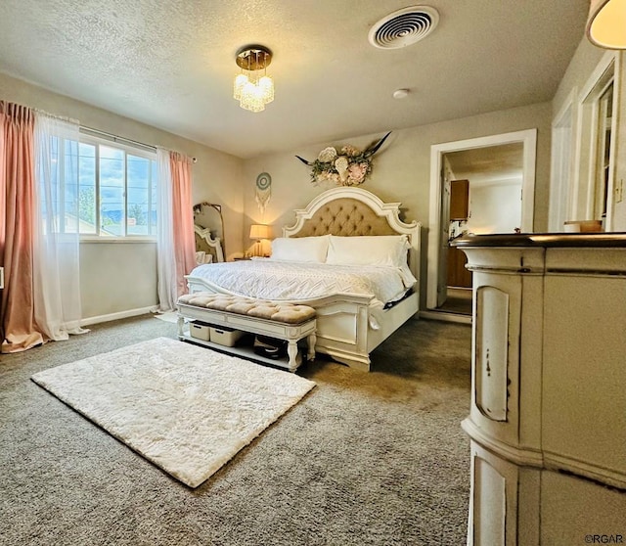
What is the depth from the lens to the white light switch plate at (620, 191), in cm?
154.8
